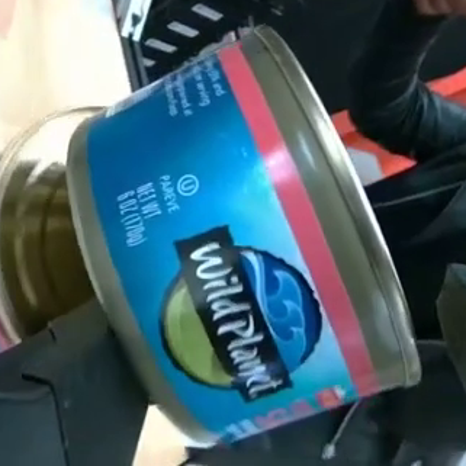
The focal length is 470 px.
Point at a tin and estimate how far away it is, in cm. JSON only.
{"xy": [240, 264], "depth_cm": 7.4}
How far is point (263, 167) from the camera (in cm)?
7.3
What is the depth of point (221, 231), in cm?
7.4
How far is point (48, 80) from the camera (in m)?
0.279
